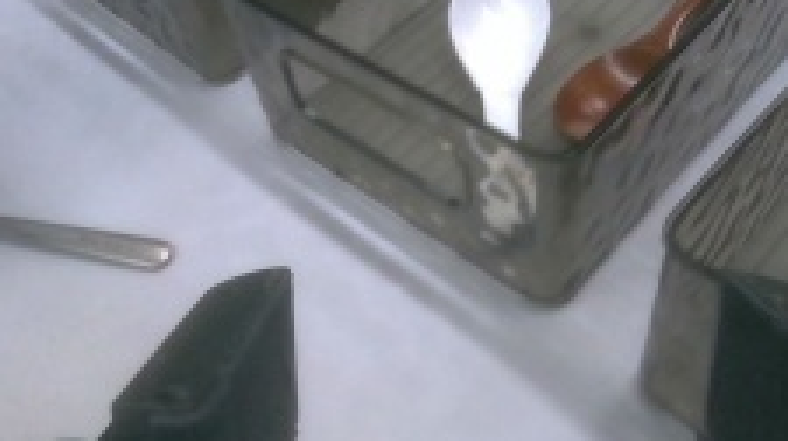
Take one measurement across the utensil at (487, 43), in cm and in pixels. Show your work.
Real span ≈ 3.9 cm
Edges: (449, 33), (537, 57)
Apparent span = √((537 - 449)² + (57 - 33)²) = 91 px
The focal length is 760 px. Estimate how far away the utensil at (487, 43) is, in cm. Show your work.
Depth = focal length · real span / apparent span = 760 · 3.9 / 91 = 32.6 cm
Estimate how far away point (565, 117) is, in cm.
28.9
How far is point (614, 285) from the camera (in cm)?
26.3
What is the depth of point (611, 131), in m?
0.207
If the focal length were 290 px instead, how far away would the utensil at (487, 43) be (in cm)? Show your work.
Depth = focal length · real span / apparent span = 290 · 3.9 / 91 = 12.4 cm
